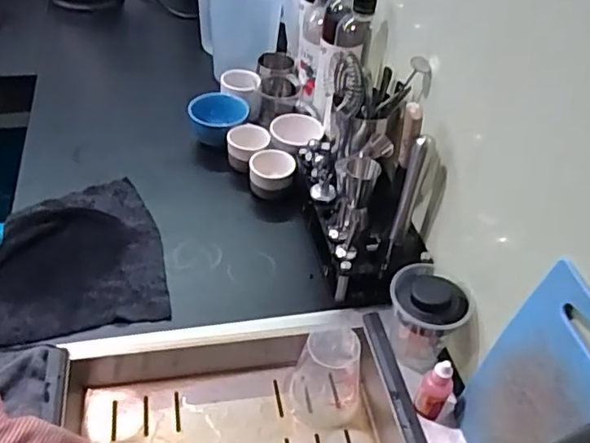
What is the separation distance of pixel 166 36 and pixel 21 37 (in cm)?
31.4

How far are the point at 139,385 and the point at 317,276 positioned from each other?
257 millimetres

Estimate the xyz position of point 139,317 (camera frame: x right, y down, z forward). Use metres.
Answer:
(-0.184, 0.115, 0.676)

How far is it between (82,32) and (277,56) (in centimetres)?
49.4

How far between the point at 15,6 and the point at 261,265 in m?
0.913

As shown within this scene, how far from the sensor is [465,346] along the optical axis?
2.117ft

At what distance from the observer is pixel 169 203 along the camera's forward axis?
0.822m

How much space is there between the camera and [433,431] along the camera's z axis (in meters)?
0.603

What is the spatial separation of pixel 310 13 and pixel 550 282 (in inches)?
24.47

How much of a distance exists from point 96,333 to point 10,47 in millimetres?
865

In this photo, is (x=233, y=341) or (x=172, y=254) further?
(x=172, y=254)

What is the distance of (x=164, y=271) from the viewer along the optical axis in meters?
0.736

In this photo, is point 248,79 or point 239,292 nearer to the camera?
point 239,292

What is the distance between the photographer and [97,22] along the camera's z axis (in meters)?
1.237

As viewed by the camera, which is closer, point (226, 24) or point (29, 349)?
point (29, 349)

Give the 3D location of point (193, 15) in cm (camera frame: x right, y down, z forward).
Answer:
(-22.5, -45.6, 126.0)

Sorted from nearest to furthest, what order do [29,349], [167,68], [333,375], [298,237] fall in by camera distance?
[29,349] → [333,375] → [298,237] → [167,68]

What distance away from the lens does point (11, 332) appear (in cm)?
64.1

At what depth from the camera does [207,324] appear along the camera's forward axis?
0.676 m

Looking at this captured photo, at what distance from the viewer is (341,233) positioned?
71.4 cm

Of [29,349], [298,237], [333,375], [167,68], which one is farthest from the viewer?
[167,68]

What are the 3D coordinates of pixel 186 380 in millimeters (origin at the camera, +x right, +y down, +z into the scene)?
(-129, 188, 673)

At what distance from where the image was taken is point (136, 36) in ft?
4.085
